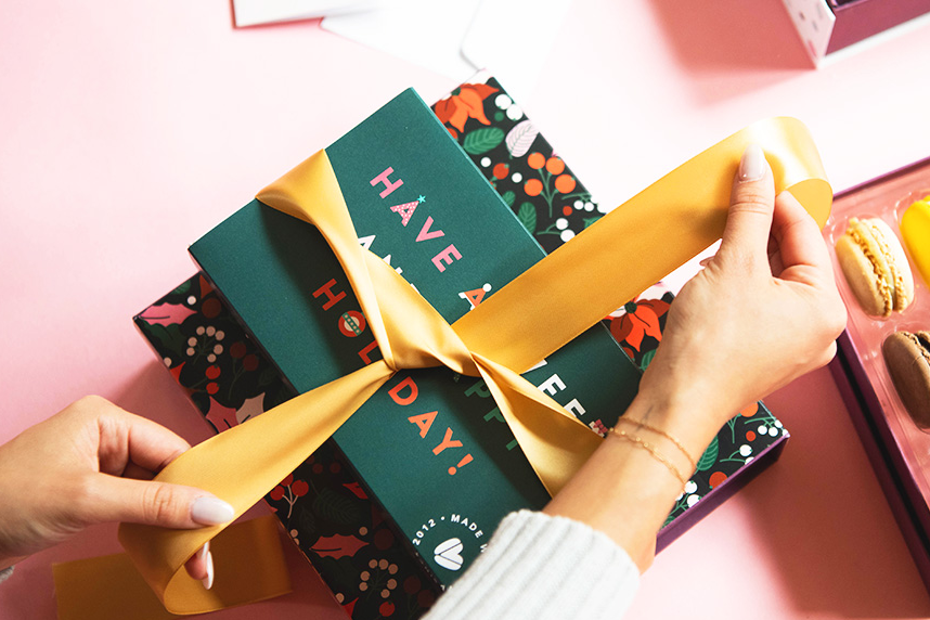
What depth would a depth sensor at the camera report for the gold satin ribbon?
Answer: roughly 40.0 cm
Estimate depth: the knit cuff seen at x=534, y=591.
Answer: roughly 34.6 cm
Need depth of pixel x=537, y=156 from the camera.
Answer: roughly 44.2 cm
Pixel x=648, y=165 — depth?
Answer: roughly 53.5 cm
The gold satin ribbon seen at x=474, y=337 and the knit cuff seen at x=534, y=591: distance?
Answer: roughly 10.3 cm
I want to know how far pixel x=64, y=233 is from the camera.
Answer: roughly 53.8 cm
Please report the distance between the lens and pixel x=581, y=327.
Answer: roughly 39.6 cm
